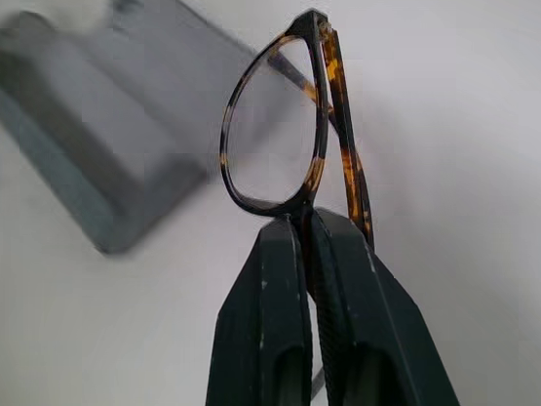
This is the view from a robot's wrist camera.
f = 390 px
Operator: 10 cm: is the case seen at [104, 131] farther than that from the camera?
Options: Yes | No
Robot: Yes
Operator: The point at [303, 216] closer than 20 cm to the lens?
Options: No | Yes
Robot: Yes
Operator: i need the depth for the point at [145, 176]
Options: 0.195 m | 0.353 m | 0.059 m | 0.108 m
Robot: 0.195 m
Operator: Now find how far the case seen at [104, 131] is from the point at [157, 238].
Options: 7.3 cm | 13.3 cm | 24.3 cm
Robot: 7.3 cm
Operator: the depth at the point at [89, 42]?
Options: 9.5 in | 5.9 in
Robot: 9.5 in
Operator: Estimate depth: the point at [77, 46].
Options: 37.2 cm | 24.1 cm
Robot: 24.1 cm
